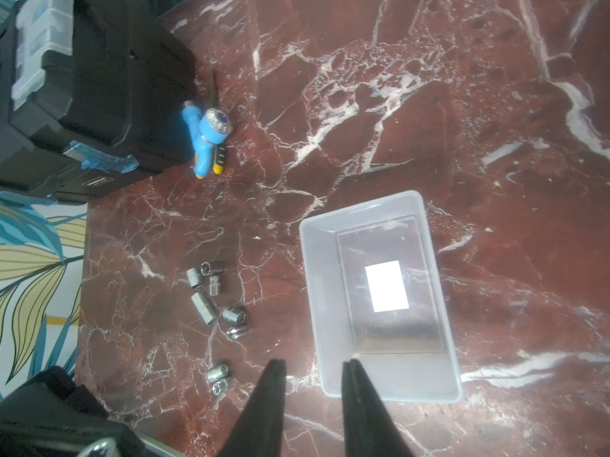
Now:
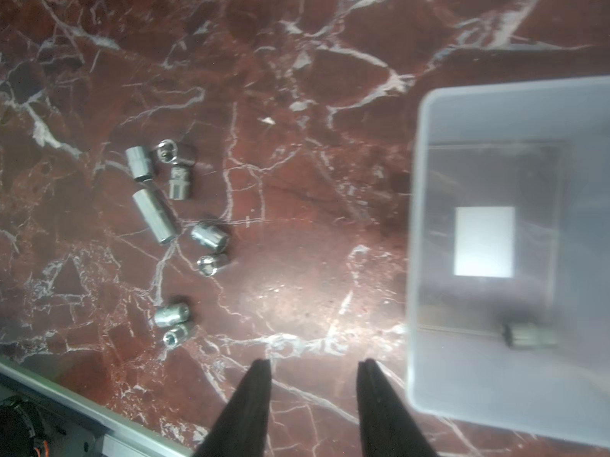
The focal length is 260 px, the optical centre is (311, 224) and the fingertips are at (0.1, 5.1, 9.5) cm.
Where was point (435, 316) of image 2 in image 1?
[372, 344]
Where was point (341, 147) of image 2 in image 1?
[297, 244]
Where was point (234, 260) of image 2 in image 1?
[250, 328]
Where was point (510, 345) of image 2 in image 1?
[420, 356]
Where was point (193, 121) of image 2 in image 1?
[219, 246]
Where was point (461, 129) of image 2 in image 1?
[350, 223]
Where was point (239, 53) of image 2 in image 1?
[238, 204]
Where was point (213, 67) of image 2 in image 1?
[226, 215]
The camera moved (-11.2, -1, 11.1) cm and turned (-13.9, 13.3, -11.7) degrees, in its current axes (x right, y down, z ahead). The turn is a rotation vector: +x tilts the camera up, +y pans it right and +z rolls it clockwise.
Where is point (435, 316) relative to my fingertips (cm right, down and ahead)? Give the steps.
Same point in image 1: (372, 344)
Lens distortion: small
Corrected for the turn = (372, 344) rotated by (13.9, -13.3, 11.7) degrees = (291, 276)
Parallax in x = 291 − 435 = -144 px
Pixels from centre = 291 − 311 = -20 px
Depth = (focal length × move right − pixels from centre × move ahead) ÷ parallax = (260 × (-11.2) − (-20) × 11.1) ÷ (-144) = (-2912 − (-222)) ÷ (-144) = -2690 ÷ (-144) = 18.7 cm
Right of the camera ≈ 8.9 cm
Down from the camera ≈ 6.2 cm
From the fingertips = (right, down, depth) − fingertips = (8.9, 6.2, 18.7) − (0.1, 5.1, 9.5) = (8.8, 1.1, 9.2) cm
Between the fingers? no
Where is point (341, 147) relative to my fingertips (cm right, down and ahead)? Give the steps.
Same point in image 1: (297, 244)
Lens distortion: small
Corrected for the turn = (297, 244) rotated by (13.9, -13.3, 11.7) degrees = (237, 170)
Parallax in x = 237 − 341 = -104 px
Pixels from centre = 237 − 311 = -74 px
Depth = (focal length × move right − pixels from centre × move ahead) ÷ parallax = (260 × (-11.2) − (-74) × 11.1) ÷ (-104) = (-2912 − (-821.4)) ÷ (-104) = -2090.6 ÷ (-104) = 20.1 cm
Right of the camera ≈ 2.4 cm
Down from the camera ≈ -5.5 cm
From the fingertips = (right, down, depth) − fingertips = (2.4, -5.5, 20.1) − (0.1, 5.1, 9.5) = (2.3, -10.6, 10.6) cm
Between the fingers? no
